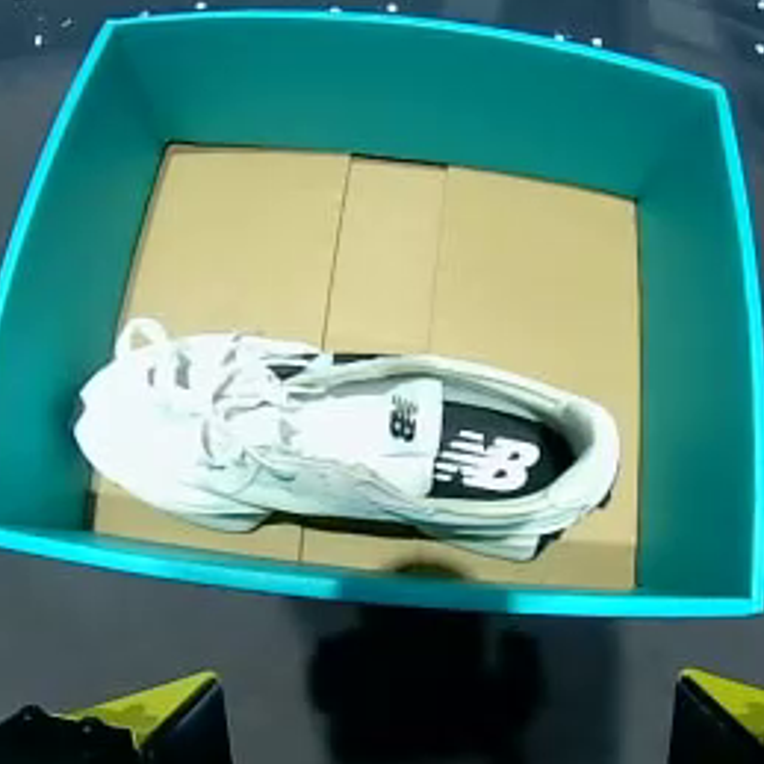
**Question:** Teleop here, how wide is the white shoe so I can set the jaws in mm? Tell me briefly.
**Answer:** 76 mm or so.

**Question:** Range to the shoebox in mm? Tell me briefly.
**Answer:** The shoebox sits about 340 mm away.

